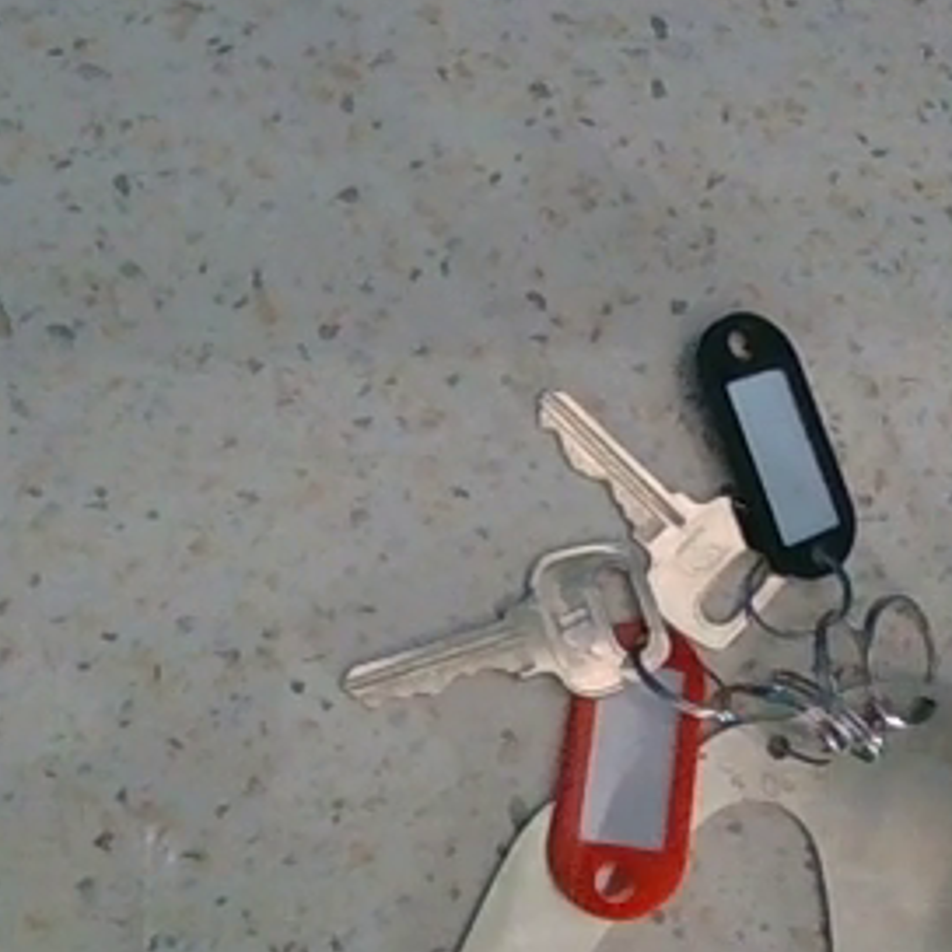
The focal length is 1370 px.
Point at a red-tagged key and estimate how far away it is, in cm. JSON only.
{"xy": [621, 827], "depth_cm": 22.4}
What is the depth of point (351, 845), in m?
0.216
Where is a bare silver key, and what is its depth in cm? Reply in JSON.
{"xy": [691, 537], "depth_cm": 23.6}
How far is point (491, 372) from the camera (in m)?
0.231
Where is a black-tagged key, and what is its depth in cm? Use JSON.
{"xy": [792, 495], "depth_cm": 24.0}
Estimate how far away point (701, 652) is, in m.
0.236
